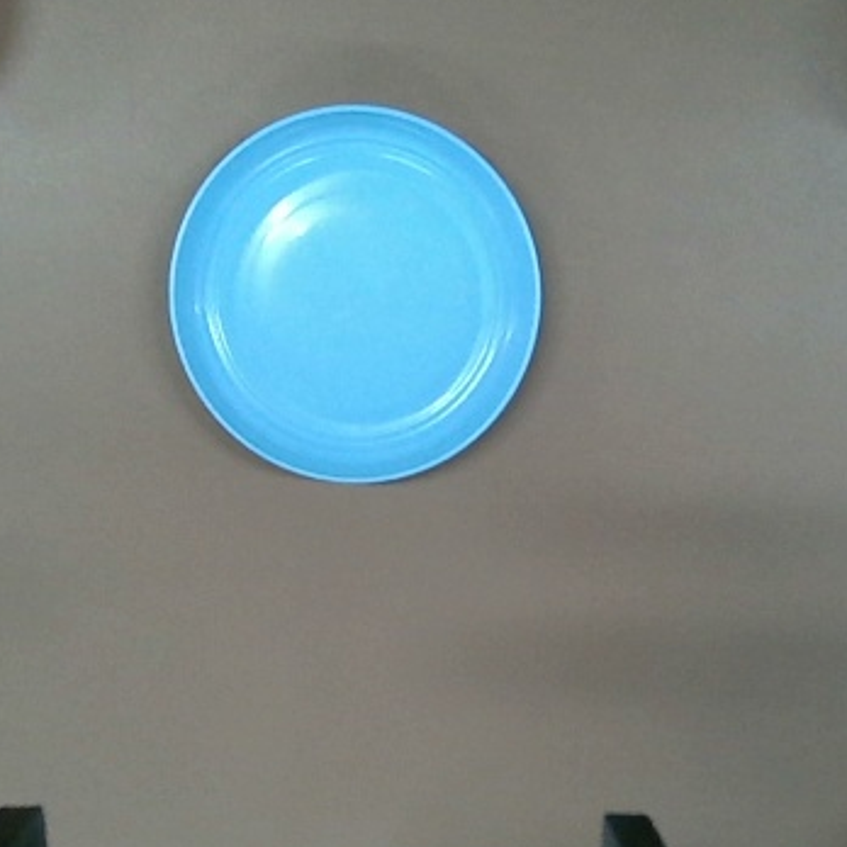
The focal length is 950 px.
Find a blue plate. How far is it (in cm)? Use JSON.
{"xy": [354, 256], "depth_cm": 51.2}
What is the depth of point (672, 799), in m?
0.59
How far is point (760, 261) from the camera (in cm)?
51.9
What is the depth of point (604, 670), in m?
0.57
